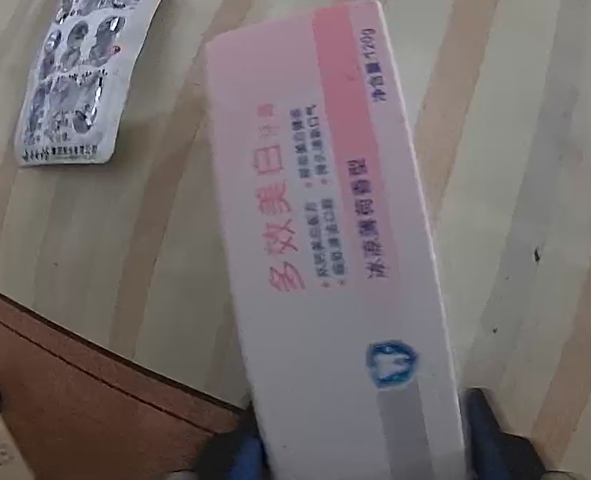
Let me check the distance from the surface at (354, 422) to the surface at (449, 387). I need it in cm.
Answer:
around 2.2 centimetres
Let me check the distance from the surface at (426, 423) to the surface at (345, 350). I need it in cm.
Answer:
around 2.4 centimetres
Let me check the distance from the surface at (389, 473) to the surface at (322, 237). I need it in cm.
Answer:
around 5.5 centimetres
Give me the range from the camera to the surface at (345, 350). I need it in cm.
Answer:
around 9.1 centimetres
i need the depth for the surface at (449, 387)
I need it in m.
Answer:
around 0.085 metres
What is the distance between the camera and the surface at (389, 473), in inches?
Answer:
around 3.4 inches
